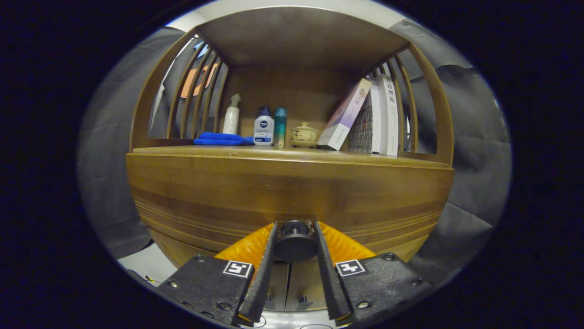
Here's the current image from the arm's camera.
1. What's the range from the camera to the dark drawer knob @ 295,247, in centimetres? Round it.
11 cm.
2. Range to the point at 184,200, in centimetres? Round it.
13 cm.
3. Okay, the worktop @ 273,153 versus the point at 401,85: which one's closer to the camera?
The worktop @ 273,153.
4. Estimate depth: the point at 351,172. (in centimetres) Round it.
14 cm.
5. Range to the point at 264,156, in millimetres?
132 mm.
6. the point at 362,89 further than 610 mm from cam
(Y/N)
N.
